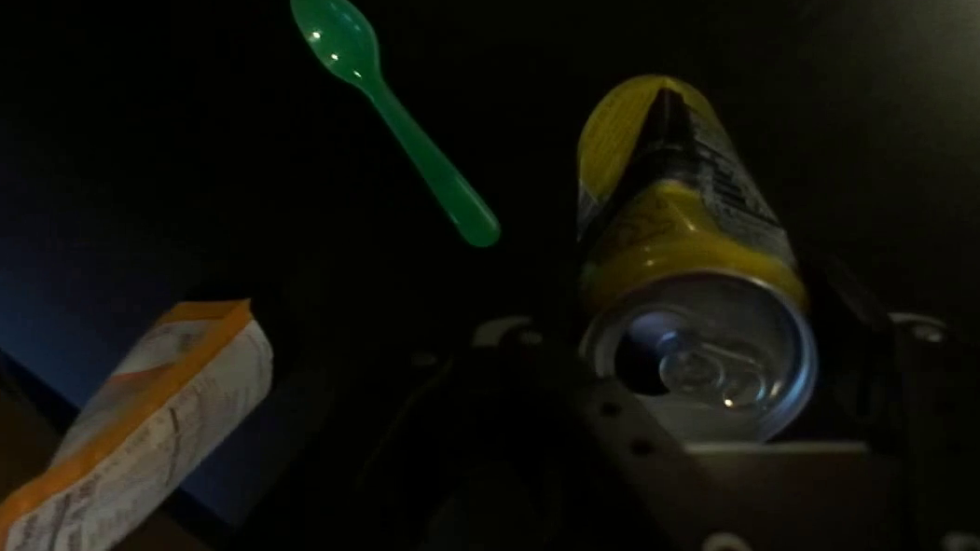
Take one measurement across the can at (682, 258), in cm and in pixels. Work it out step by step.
Actual size ≈ 4.8 cm
Opposite edges: (582, 261), (793, 256)
Apparent size = √((793 − 582)² + (261 − 256)²) = 211 px
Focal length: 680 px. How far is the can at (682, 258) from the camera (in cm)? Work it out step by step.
Distance = focal length × actual size / apparent size = 680 × 4.8 / 211 = 15.5 cm
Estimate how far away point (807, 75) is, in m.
0.329
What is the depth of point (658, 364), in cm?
15.3
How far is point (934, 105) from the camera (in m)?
0.327
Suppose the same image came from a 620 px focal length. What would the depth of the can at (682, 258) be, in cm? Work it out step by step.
Distance = focal length × actual size / apparent size = 620 × 4.8 / 211 = 14.1 cm
